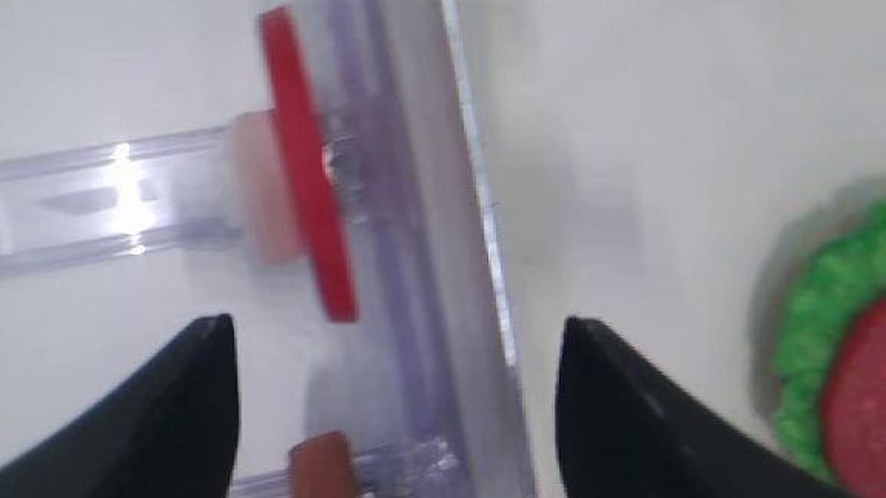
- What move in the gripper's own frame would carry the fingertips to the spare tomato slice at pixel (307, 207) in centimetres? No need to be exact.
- left: 2 cm, up: 1 cm, forward: 4 cm
